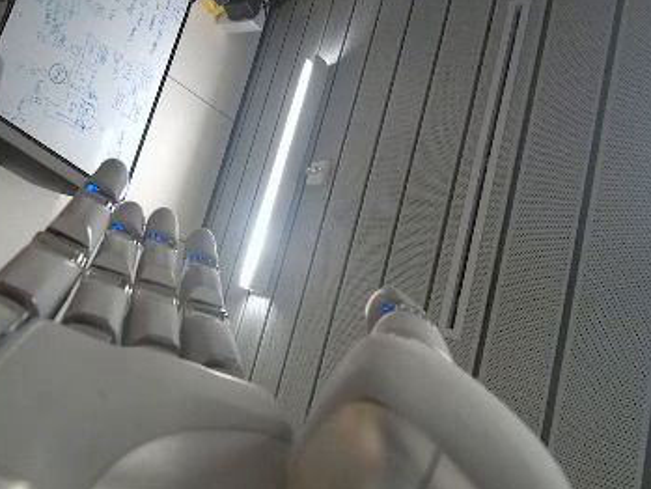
In this picture, how far from the camera is the point at (235, 53)? Roughly is fine. -> Somewhere near 2.7 meters.
Check which of the point at (176, 0) and the point at (418, 247) is farther from the camera. -> Looks like the point at (176, 0).
1 meter — is the point at (45, 208) closer than that to the camera? True or false? -> False
Taking 5 meters as the threshold, is the point at (245, 125) beyond it from the camera? True or false? -> False
